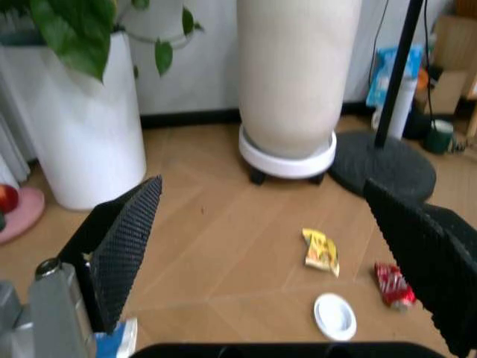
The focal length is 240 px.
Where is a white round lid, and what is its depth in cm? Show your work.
Position in the image: (334, 316)
Endpoints: (314, 317), (355, 317)
Apparent size = 355 - 314 = 41 px
Actual size ≈ 9.6 cm
Depth = focal length · actual size / apparent size = 240 · 9.6 / 41 = 56.2 cm
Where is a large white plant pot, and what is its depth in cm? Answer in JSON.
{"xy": [288, 74], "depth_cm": 71.2}
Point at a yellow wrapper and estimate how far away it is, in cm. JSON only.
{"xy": [321, 250], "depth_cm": 69.0}
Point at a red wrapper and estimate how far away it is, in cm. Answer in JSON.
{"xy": [391, 285], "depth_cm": 58.5}
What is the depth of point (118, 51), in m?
0.742
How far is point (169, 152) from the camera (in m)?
1.104
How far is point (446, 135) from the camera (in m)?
1.023
